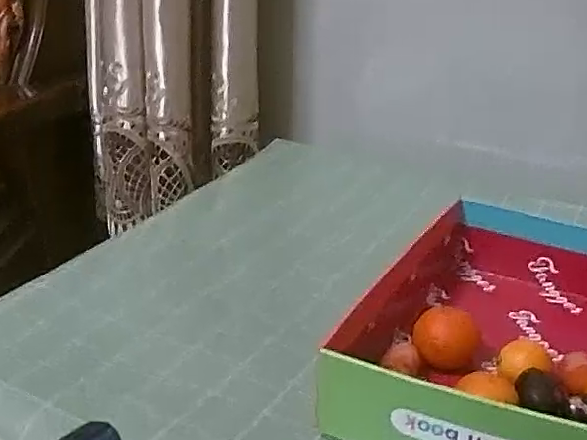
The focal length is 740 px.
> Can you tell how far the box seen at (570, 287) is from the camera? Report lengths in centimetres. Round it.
Roughly 55 centimetres from the viewpoint.
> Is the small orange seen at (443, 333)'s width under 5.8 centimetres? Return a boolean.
true
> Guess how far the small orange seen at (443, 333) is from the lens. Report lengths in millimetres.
Its depth is about 443 millimetres.
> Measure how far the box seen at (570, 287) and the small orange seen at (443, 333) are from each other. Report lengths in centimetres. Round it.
It's about 15 centimetres.
